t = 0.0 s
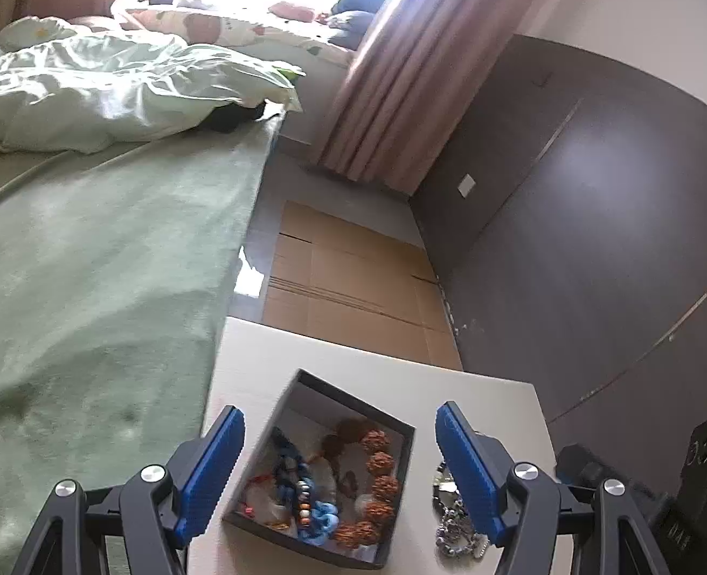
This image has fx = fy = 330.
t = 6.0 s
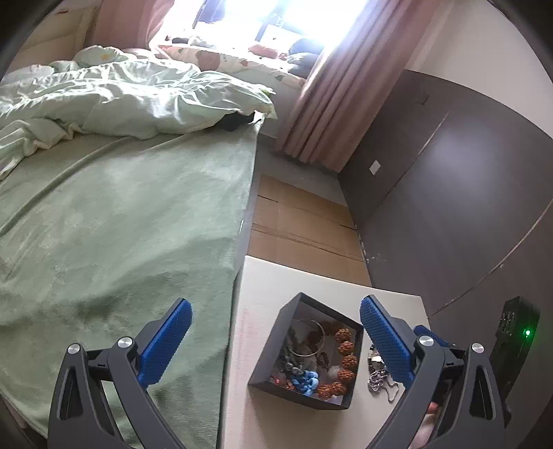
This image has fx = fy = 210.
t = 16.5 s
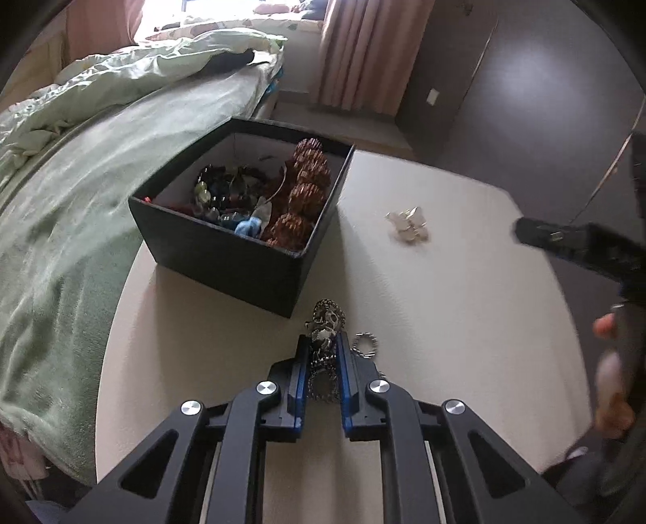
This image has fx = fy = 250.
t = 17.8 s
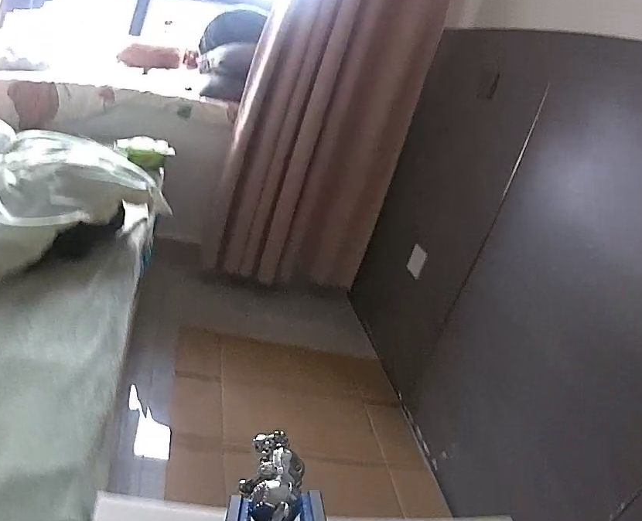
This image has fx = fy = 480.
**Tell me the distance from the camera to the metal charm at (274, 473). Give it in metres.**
I'd say 0.12 m.

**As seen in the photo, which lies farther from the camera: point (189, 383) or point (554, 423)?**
The farther one is point (189, 383).

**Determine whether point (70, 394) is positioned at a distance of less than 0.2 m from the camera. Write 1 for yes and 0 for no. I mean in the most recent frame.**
0

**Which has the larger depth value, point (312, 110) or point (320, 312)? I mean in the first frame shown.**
Looks like point (312, 110).

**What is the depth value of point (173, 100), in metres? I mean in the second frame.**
I'd say 0.44 m.

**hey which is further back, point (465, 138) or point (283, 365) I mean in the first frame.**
point (465, 138)

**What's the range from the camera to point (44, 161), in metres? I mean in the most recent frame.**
Looks like 0.72 m.

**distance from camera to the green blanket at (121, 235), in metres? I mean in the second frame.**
It's 0.24 m away.

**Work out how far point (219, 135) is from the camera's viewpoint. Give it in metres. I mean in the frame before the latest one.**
0.16 m, roughly.

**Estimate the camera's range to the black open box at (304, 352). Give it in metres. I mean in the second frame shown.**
Somewhere near 0.23 m.

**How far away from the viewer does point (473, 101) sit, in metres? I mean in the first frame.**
1.41 m, roughly.

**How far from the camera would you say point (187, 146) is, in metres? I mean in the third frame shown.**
Around 0.13 m.

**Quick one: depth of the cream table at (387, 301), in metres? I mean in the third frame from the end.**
That's 0.38 m.

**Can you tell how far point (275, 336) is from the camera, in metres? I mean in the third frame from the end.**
0.23 m or so.

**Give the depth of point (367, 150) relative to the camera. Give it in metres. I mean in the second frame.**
It's roughly 1.40 m from the lens.

